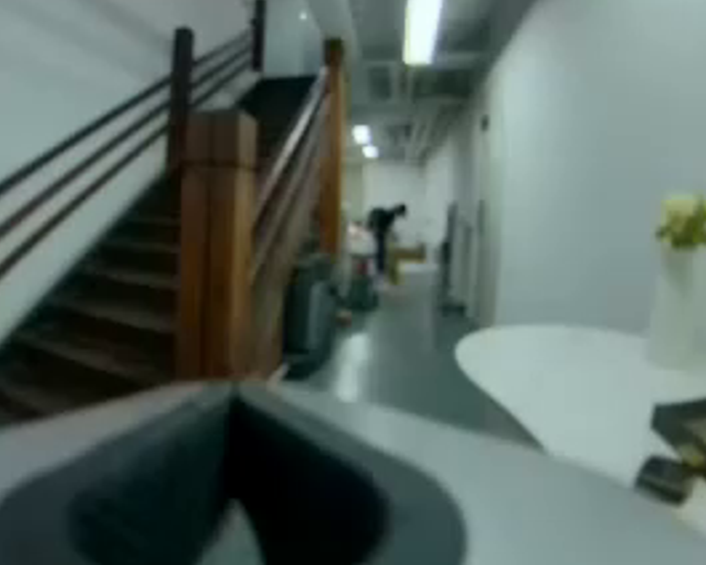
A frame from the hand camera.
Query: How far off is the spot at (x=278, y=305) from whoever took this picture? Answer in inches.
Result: around 79.3 inches
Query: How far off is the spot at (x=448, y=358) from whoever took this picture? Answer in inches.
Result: around 113.4 inches
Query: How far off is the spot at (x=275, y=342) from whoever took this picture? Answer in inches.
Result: around 82.2 inches
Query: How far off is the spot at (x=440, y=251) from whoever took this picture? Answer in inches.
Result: around 174.6 inches
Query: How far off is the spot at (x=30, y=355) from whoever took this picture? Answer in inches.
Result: around 62.0 inches
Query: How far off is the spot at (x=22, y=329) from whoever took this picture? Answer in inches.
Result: around 65.9 inches
